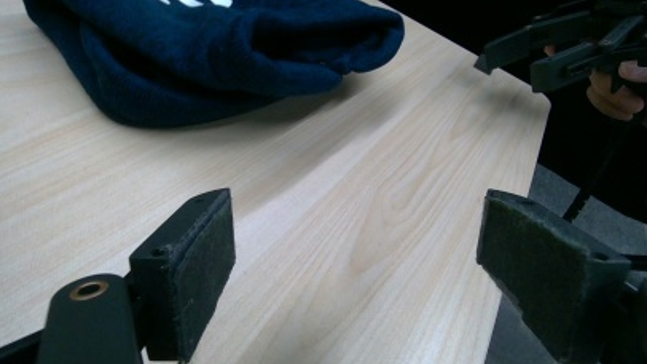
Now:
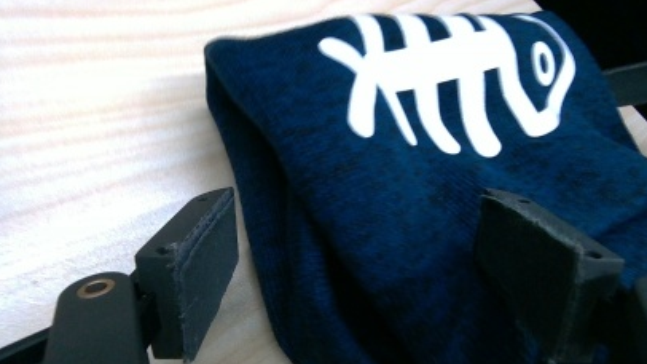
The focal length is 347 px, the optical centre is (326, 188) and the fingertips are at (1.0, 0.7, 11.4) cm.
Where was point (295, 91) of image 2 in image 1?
out of view
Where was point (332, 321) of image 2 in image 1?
[124, 76]
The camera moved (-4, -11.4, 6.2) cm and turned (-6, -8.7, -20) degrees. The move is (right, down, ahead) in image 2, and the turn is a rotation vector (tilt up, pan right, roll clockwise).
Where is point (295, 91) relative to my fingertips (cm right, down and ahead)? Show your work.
In image 1: out of view, so can't triangulate
Depth ≈ 10.6 cm
Right of the camera = (x − centre x) × depth ÷ focal length = (295 − 326) × 10.6 ÷ 347 = -0.9 cm
Down from the camera = (y − centre y) × depth ÷ focal length = (91 − 188) × 10.6 ÷ 347 = -3.0 cm
Offset = (right, down, depth) − fingertips = (-0.9, -3.0, 10.6) − (1.0, 0.7, 11.4) = (-1.9, -3.7, -0.8) cm
Would the fingertips close on that exact spot? no
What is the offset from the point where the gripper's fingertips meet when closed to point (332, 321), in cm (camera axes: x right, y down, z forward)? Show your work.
In image 1: (124, 76)
Lens distortion: small
Without the rotation = (124, 76) rotated by (6, 8.7, 20) degrees = (235, -10)
Parallax in y = -10 − 321 = -331 px
Pixels from centre = -10 − 188 = -198 px
Depth = (focal length × move down − pixels from centre × move ahead) ÷ parallax = (347 × (-11.4) − (-198) × 6.2) ÷ (-331) = (-3955.8 − (-1227.6)) ÷ (-331) = -2728.2 ÷ (-331) = 8.2 cm
Right of the camera = (x − centre x) × depth ÷ focal length = (332 − 326) × 8.2 ÷ 347 = 0.1 cm
Down from the camera = (y − centre y) × depth ÷ focal length = (321 − 188) × 8.2 ÷ 347 = 3.1 cm
Offset = (right, down, depth) − fingertips = (0.1, 3.1, 8.2) − (1.0, 0.7, 11.4) = (-0.9, 2.4, -3.2) cm
Would the fingertips close on that exact spot? maybe
